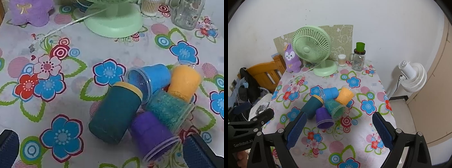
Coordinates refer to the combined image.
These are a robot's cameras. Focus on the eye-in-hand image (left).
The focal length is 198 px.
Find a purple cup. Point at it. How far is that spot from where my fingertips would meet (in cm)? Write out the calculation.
Where the fingertips would meet: pixel (98, 125), depth ≈ 13.1 cm
Purple cup: pixel (154, 135), depth ≈ 31.2 cm
Ahead = object depth - fingertip depth = 31.2 - 13.1 = 18.1 cm
Right of the fingertips ≈ 9.3 cm
Down from the fingertips ≈ 6.8 cm
Straight-line distance = √(ahead² + right² + down²) = √(18.1² + 9.3² + 6.8²) = 21.5 cm
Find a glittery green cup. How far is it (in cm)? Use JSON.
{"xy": [170, 108], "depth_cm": 34.1}
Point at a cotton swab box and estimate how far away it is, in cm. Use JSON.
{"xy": [151, 2], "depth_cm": 55.5}
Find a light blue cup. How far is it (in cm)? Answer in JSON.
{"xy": [151, 77], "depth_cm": 37.5}
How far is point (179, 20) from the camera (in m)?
0.549
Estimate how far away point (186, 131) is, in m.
0.375
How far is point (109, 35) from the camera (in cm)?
53.0
